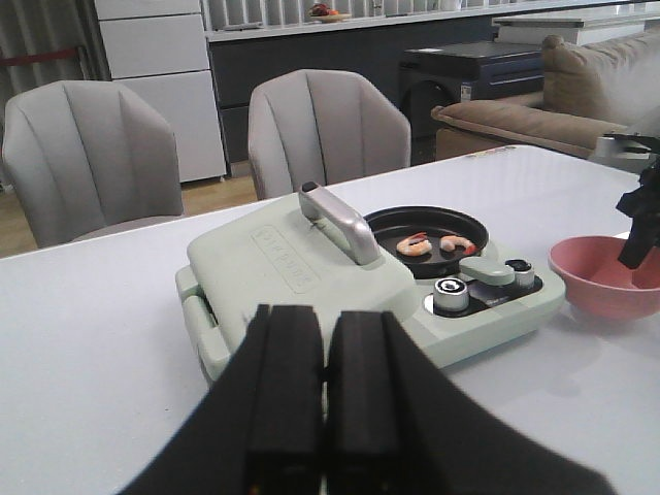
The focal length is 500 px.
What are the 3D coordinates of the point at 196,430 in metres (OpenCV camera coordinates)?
(-0.019, 0.029, 0.071)

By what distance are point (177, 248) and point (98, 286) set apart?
134 millimetres

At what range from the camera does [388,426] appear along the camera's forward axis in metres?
0.081

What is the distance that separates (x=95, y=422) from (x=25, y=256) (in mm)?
457

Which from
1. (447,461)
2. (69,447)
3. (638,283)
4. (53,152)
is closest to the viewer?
(447,461)

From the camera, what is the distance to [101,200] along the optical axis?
1674 millimetres

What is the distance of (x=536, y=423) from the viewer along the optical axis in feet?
1.429

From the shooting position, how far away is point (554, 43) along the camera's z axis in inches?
72.26

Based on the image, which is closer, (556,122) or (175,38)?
(556,122)

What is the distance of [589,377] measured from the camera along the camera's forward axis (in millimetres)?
481

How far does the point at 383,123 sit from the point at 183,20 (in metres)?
2.112

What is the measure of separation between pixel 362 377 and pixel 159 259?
73.0cm

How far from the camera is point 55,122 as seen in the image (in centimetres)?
155.1

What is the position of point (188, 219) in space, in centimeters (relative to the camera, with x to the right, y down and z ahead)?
(-25.6, -1.0, 90.7)

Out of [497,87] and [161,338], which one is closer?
[161,338]

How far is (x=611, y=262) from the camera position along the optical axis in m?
0.597

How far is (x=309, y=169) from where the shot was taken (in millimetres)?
1489

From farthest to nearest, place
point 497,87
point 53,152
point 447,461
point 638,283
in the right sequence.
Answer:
point 497,87
point 53,152
point 638,283
point 447,461

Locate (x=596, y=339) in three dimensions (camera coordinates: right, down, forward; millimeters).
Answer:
(276, 119, 529)

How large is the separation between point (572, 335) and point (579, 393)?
87mm

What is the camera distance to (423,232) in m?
0.664

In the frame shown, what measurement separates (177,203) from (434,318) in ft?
4.597

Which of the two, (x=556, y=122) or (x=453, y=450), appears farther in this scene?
(x=556, y=122)
